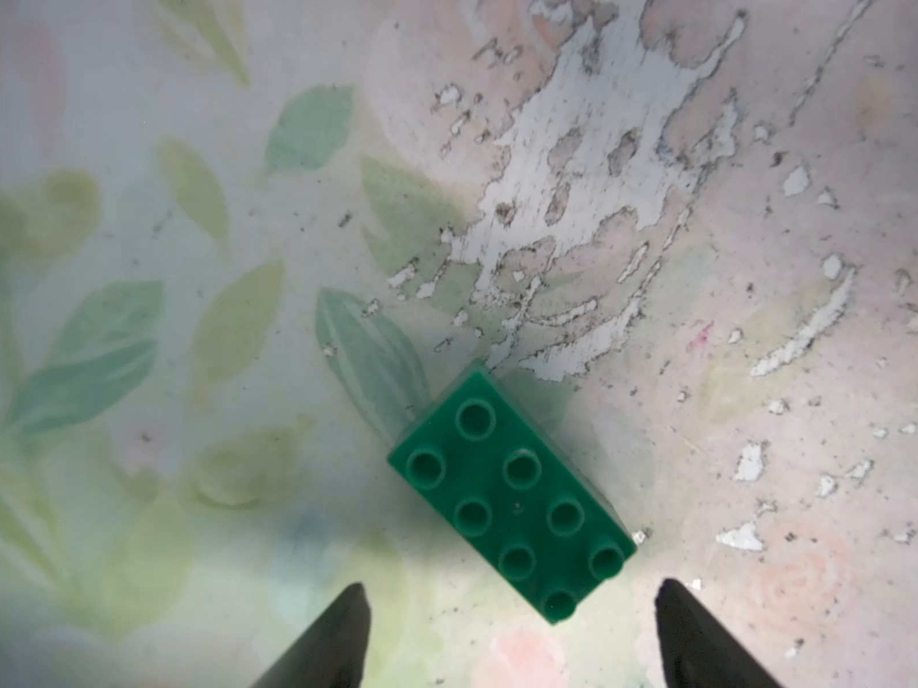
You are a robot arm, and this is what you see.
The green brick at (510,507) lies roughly 1.9 centimeters from the fingertips.
